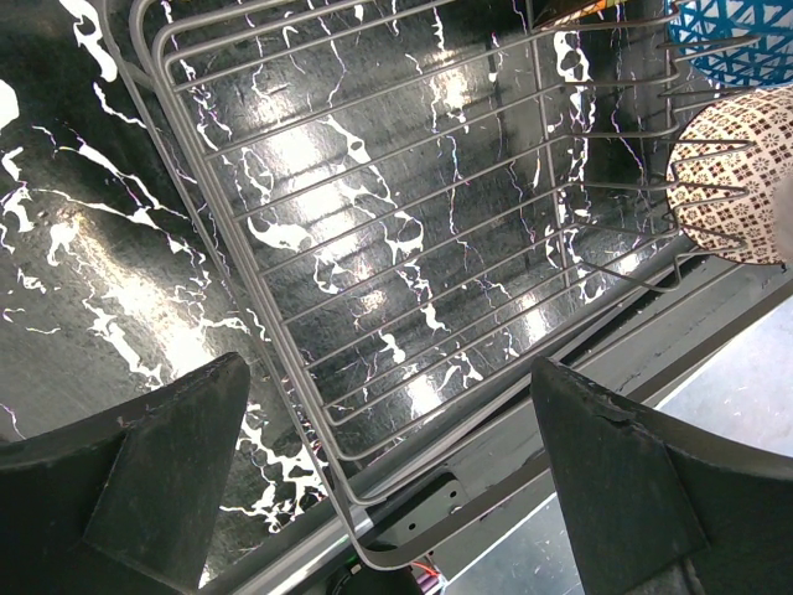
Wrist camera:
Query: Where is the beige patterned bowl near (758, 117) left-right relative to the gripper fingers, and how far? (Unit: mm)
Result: 248 mm right
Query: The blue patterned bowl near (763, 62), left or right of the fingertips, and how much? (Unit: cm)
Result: 22.4 cm right
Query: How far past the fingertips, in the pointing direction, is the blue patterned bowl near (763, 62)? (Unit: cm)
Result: roughly 22.0 cm
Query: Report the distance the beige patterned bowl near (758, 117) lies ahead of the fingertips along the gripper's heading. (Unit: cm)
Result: roughly 22.9 cm
